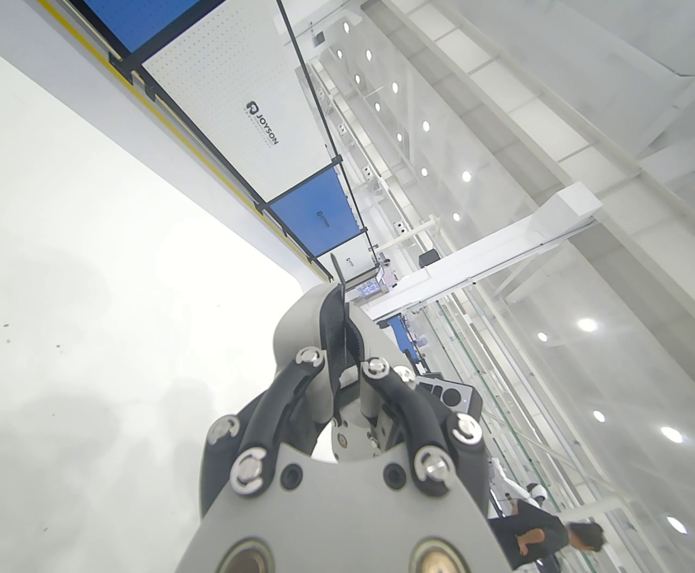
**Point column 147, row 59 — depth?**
Approximately 59.3 in.

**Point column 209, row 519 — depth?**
Approximately 2.6 in.

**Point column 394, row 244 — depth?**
Approximately 265.6 in.

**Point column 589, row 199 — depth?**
Approximately 149.9 in.

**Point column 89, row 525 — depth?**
Approximately 6.1 in.

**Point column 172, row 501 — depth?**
Approximately 8.5 in.

